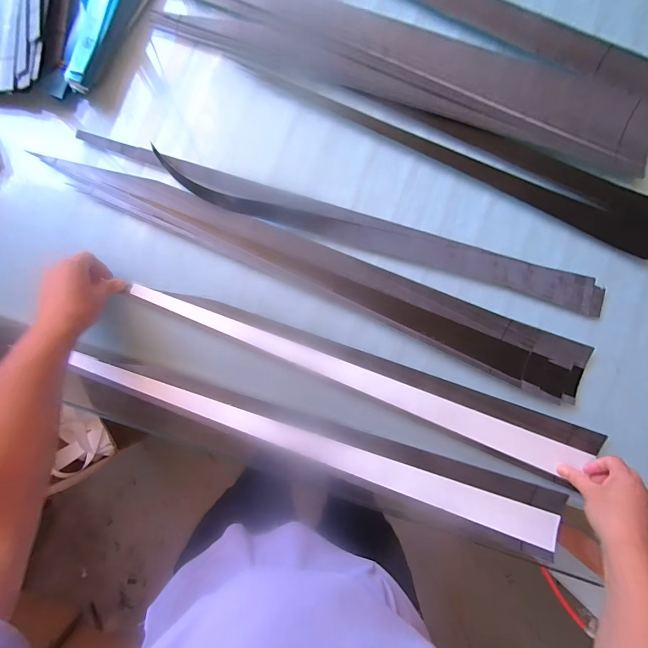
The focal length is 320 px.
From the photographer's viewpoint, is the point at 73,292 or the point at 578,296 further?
the point at 578,296

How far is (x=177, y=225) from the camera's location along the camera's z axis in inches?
19.54

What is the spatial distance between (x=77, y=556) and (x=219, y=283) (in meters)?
1.37

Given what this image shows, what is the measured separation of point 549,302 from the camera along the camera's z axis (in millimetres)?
507

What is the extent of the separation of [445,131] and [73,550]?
1728 mm

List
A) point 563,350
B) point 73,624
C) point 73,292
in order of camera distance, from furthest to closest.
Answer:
point 73,624, point 563,350, point 73,292

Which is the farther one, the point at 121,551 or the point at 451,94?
the point at 121,551

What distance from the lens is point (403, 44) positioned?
51.4 centimetres

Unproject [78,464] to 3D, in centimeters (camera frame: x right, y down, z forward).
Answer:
(-66.9, 38.4, 87.9)

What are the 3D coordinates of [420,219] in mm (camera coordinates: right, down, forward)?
(154, -168, 514)

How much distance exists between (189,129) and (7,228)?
307 mm

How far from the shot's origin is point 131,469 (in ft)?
4.07

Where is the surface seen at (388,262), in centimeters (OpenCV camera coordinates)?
(10.4, -9.7, 51.3)

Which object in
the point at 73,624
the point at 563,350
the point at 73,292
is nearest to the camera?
the point at 73,292

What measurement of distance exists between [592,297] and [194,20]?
780 millimetres

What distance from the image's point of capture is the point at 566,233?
525 mm

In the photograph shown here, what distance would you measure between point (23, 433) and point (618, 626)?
2.005 ft

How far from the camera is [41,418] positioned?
0.30 metres

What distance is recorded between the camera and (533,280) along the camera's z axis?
1.668 feet

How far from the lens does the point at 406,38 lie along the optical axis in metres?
0.52

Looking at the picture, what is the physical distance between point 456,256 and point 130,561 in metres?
1.58

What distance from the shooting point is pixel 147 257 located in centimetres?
49.1

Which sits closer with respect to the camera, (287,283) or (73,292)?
(73,292)
